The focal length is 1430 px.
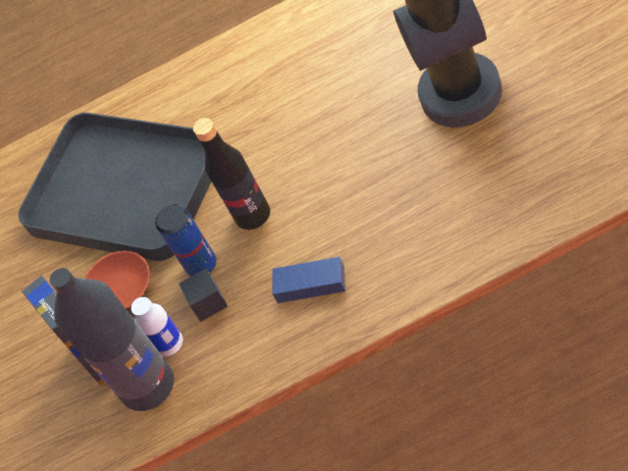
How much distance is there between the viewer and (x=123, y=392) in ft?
6.790

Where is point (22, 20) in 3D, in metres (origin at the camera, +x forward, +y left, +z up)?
(3.674, 0.749, 0.553)

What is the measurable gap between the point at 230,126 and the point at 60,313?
0.570 meters

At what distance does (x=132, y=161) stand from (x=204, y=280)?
13.04 inches

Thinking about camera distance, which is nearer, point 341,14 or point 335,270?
point 335,270

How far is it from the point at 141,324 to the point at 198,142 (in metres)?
0.402

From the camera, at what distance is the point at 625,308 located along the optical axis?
2.740 metres

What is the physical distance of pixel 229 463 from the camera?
110.10 inches

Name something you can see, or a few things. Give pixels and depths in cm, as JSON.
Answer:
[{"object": "bottle", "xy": [157, 326], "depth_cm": 209.5}, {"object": "bowl", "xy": [123, 275], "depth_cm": 226.1}]

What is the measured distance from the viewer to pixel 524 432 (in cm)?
265.8

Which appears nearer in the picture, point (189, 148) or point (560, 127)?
point (560, 127)

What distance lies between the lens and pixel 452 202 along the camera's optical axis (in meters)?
2.165

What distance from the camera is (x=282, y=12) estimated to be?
2.486m

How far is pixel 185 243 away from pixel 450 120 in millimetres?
455

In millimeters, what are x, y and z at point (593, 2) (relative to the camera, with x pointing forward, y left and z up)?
(2303, -449, 375)

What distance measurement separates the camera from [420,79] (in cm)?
227.0

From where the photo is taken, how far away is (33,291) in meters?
2.069
